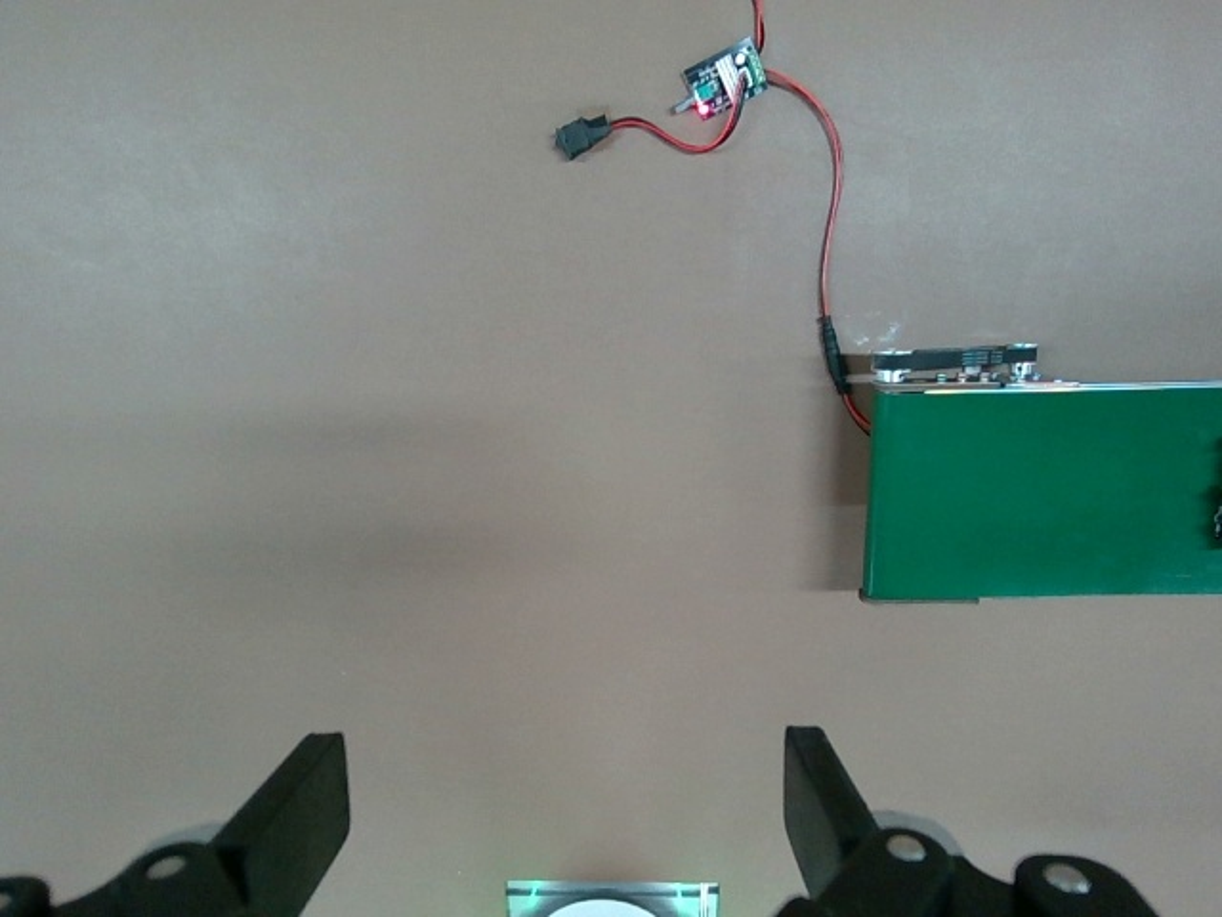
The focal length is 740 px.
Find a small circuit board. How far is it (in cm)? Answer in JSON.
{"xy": [715, 77], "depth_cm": 50.5}
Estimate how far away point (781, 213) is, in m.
0.531
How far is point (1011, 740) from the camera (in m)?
0.629
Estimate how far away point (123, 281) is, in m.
0.554
